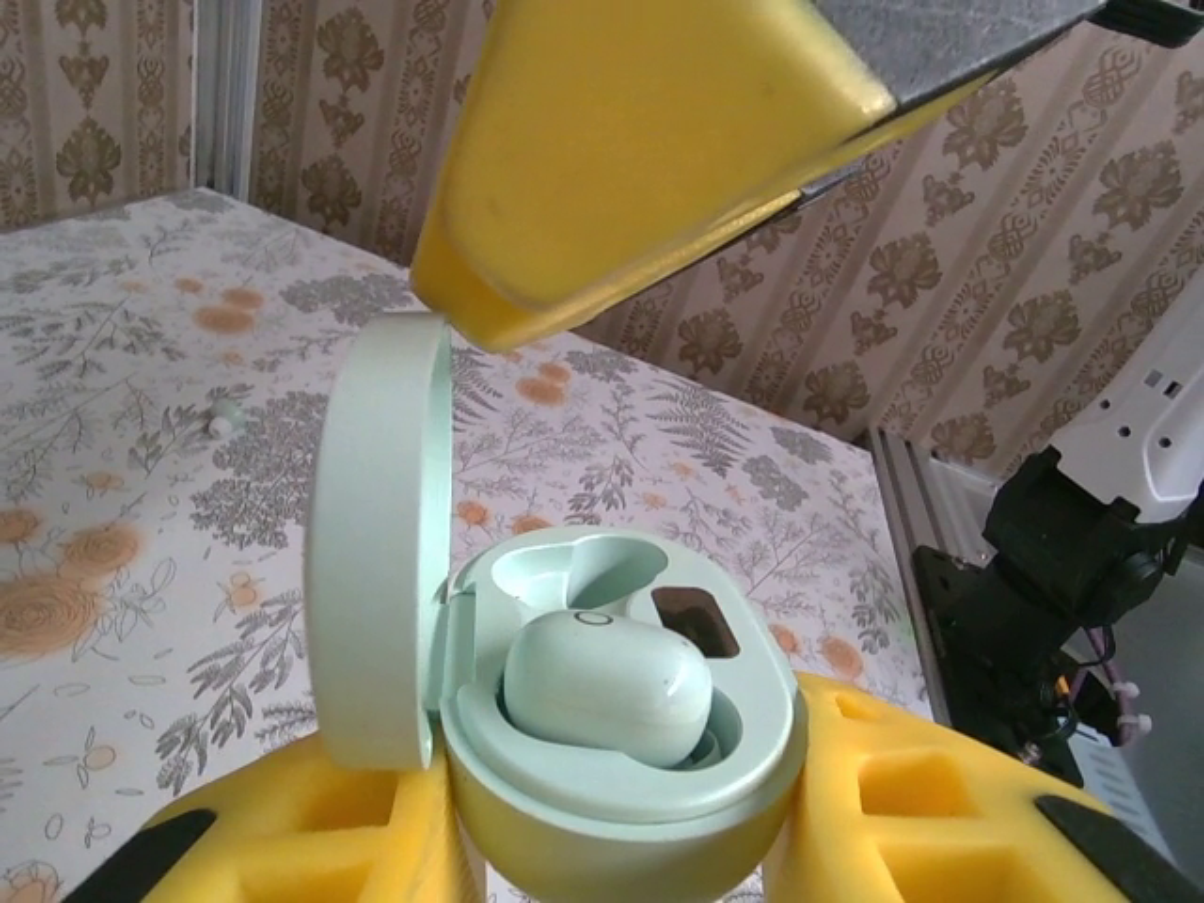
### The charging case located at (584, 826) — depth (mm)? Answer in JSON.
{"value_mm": 59}

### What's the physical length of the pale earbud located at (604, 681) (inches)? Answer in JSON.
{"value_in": 0.7}

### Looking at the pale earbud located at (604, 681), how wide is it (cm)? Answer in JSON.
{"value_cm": 1.2}

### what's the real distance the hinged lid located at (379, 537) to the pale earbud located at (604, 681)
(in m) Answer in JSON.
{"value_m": 0.023}

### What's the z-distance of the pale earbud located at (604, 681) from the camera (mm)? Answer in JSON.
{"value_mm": 62}

